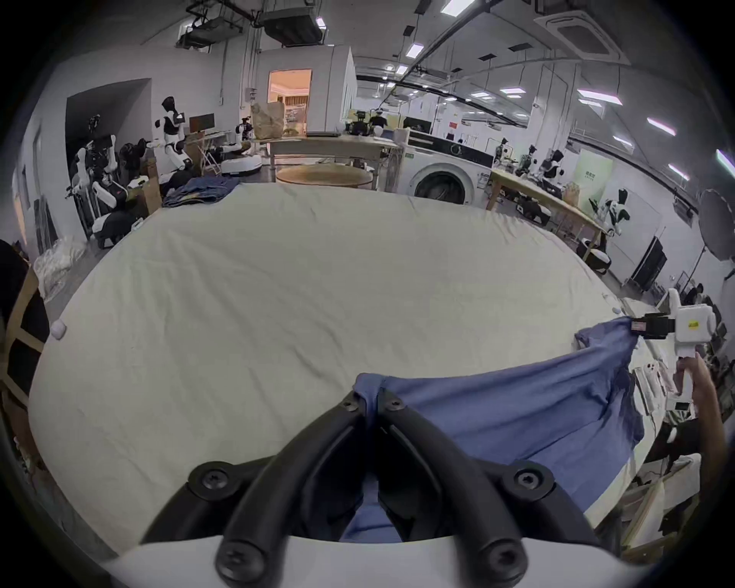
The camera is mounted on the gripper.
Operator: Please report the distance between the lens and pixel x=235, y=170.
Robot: About 2.652 metres.
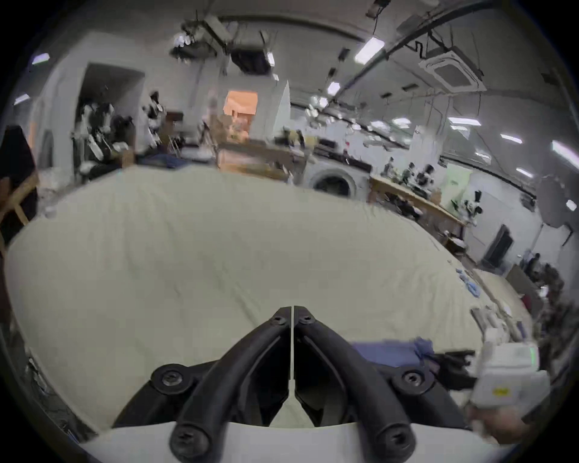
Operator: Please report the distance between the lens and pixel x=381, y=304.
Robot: About 0.312 metres.
